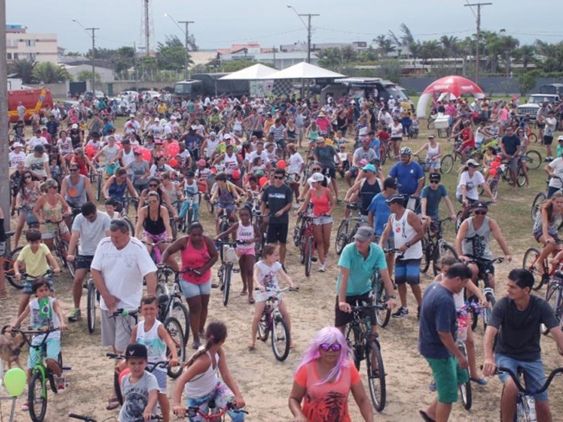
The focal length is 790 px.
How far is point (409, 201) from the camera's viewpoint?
559 inches

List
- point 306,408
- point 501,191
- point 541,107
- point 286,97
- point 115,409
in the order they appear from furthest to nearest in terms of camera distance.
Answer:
point 286,97
point 541,107
point 501,191
point 115,409
point 306,408

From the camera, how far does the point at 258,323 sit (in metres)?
9.92

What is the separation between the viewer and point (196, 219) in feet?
53.1

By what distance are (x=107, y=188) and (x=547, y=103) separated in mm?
28081

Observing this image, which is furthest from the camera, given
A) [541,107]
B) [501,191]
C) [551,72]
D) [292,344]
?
[551,72]

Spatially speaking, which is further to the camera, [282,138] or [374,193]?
[282,138]

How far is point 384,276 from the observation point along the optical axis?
8574 mm

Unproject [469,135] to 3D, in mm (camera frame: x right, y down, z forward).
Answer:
(6009, -2428, 25298)

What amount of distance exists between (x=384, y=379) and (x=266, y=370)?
1.79 meters

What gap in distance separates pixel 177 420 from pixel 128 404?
172cm

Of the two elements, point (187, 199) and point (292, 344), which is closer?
point (292, 344)

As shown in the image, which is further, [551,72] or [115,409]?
[551,72]

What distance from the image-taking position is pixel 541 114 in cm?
3423

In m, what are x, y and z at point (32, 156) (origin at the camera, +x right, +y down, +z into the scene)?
(-5.50, -1.20, 17.21)

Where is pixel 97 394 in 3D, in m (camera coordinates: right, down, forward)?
(-2.04, 2.04, 8.68)

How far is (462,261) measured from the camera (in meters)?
9.94

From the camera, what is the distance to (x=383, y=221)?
39.8ft

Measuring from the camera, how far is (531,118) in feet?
128

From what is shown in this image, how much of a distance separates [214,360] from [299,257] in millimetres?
8666

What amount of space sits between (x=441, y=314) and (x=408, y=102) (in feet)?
121

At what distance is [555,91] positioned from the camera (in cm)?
5182

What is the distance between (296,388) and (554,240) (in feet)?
22.8
